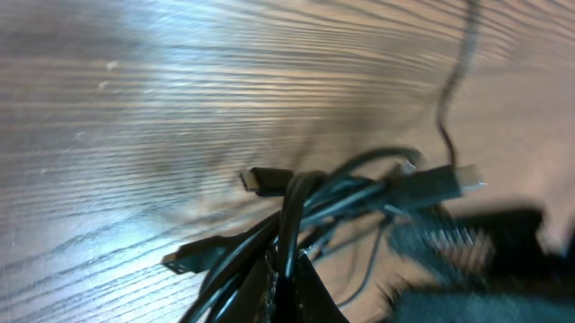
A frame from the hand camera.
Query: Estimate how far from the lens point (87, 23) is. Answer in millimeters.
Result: 133 millimeters
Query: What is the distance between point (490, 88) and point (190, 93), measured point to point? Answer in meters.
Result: 0.307 meters
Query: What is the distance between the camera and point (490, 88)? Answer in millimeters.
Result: 306 millimeters
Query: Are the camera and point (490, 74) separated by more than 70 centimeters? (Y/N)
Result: N
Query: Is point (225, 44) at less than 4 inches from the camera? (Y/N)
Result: N
